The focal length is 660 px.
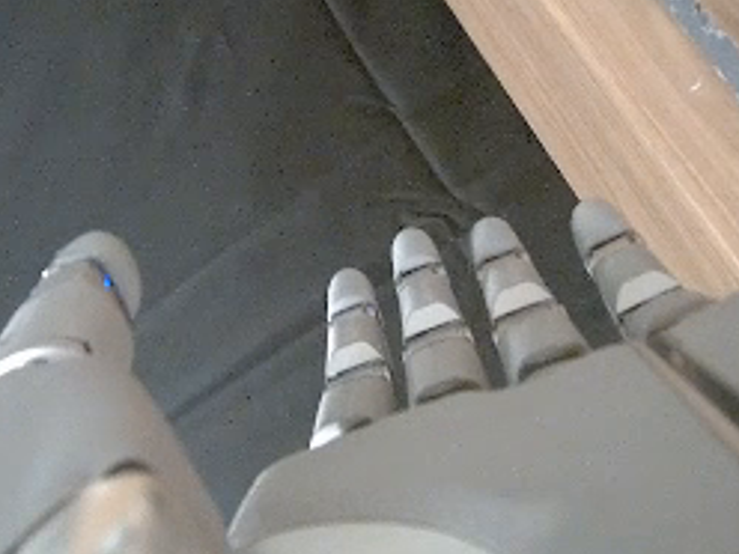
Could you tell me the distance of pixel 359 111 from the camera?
1.859 feet

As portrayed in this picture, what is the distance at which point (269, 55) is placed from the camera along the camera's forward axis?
0.597 metres

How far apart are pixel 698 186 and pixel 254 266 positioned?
35.3cm

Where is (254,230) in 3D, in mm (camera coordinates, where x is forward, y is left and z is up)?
(564, 99, 38)

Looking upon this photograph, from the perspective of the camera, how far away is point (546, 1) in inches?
13.98

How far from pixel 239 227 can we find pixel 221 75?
0.461 ft

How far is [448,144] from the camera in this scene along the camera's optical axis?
1.788 feet

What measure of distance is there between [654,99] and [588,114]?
0.087 m

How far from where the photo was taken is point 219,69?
1.987 ft

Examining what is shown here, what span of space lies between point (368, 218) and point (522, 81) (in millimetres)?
158

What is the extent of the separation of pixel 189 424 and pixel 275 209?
177 mm

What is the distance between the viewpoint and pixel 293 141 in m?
0.573

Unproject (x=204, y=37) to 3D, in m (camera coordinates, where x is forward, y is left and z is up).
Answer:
(0.617, 0.159, 0.212)

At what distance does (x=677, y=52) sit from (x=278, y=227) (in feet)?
1.186

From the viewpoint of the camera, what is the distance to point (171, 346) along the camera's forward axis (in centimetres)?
56.0

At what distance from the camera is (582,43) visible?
1.123 ft

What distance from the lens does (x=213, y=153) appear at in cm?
58.9

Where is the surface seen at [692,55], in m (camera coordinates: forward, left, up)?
(0.254, -0.124, 0.079)
